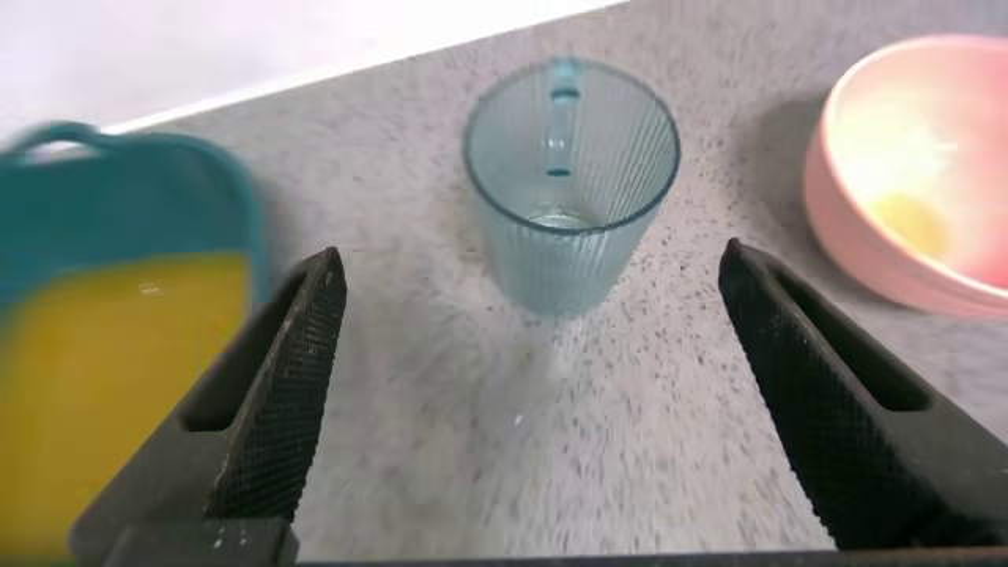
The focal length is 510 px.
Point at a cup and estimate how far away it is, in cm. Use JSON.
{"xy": [570, 180], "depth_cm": 28.0}
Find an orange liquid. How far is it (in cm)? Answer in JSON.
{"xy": [109, 363], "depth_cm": 28.4}
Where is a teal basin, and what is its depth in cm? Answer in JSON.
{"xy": [95, 174], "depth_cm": 25.8}
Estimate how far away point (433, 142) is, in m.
0.34
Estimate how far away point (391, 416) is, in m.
0.27
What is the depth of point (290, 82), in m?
0.37
